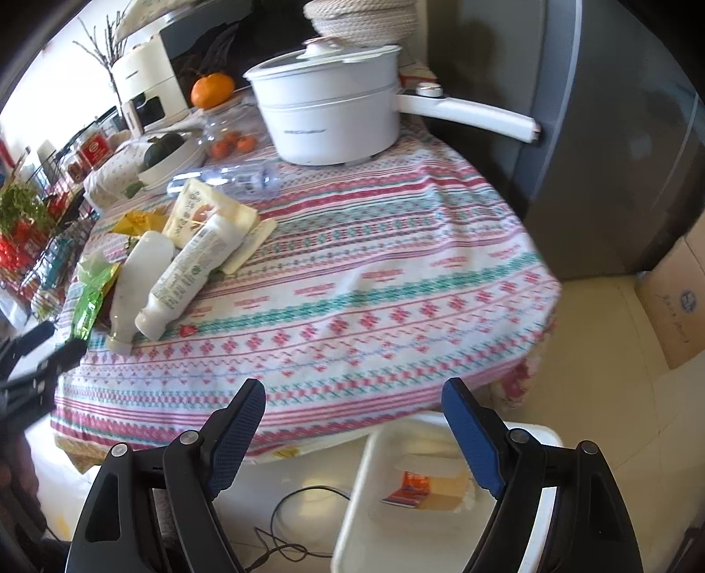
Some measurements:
[request] Tell me how far into the scene the carton at (414, 485) sits, measured from the camera. Give it in m. Roughly is fine.
[reply] 0.40 m
[request] What depth does the camera see the bin at (366, 485) at? Give it in m. Roughly is fine.
[reply] 0.22 m
[request] Would point (179, 416) be more than 0.34 m from the camera in this shot? Reply YES or NO.
[reply] NO
